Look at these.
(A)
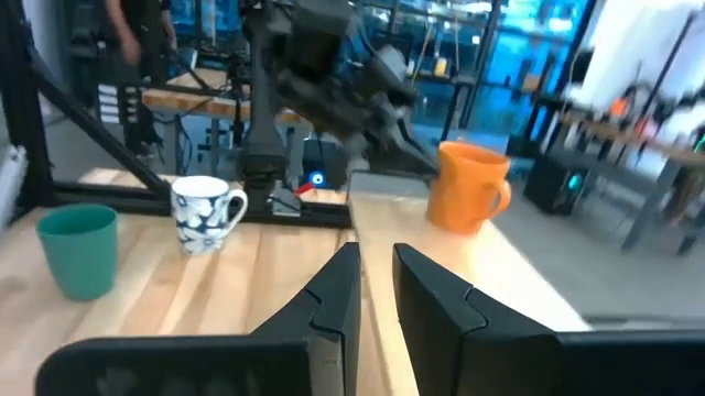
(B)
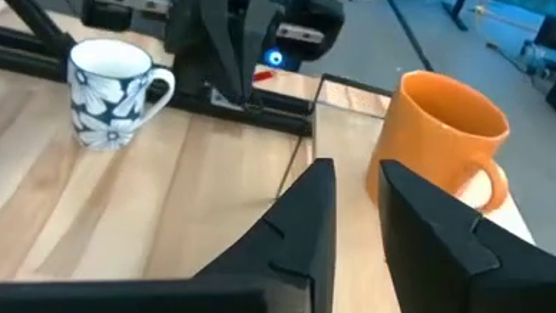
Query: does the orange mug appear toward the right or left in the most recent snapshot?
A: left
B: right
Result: B
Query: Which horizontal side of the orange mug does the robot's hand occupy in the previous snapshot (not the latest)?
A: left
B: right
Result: A
